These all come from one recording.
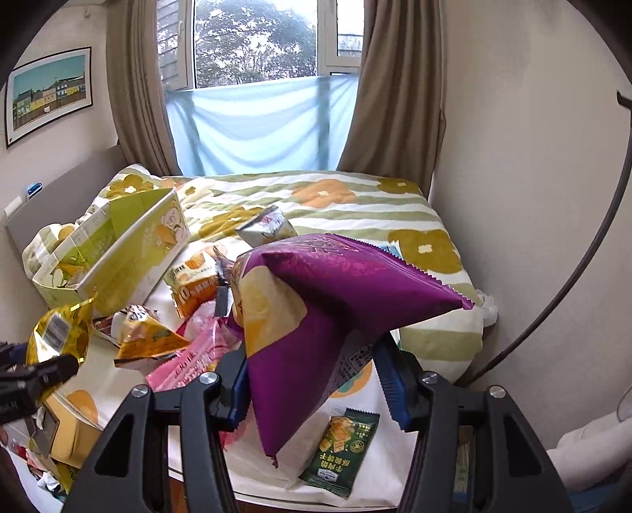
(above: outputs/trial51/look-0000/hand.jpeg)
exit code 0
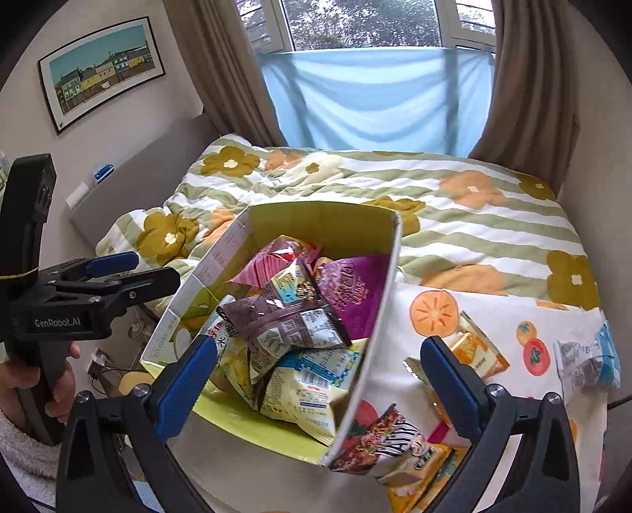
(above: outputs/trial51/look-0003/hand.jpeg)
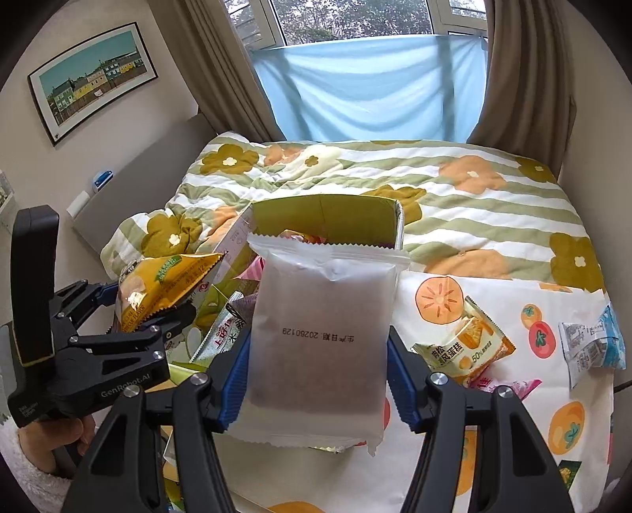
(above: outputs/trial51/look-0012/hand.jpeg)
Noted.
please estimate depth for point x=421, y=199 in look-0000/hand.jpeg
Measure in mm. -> Its depth is about 953 millimeters.
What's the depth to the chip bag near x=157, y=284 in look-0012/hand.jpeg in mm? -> It's roughly 156 millimeters from the lens.
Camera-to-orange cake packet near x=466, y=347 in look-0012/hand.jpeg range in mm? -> Roughly 212 millimeters.
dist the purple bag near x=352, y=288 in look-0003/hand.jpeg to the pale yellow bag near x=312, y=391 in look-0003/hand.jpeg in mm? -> 126 millimeters or so.
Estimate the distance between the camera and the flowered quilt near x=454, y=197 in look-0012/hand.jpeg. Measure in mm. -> Maybe 667 millimeters.
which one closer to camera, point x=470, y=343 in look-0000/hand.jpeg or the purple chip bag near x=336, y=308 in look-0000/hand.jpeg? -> The purple chip bag near x=336, y=308 in look-0000/hand.jpeg.
